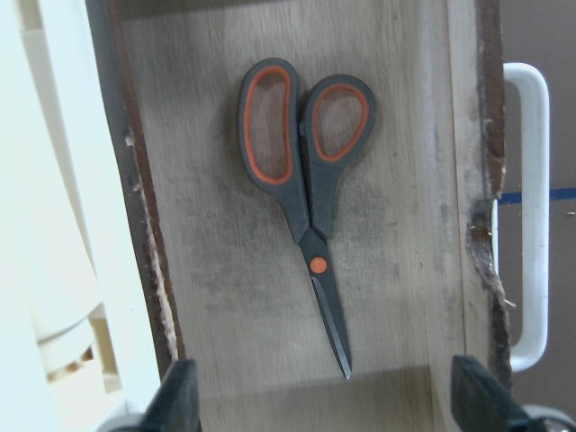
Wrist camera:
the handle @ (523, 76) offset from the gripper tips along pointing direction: 2.2 inches
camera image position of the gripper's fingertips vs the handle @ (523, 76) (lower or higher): lower
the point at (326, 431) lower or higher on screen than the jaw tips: lower
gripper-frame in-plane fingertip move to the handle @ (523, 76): 4.0 inches to the right; 4.8 inches up
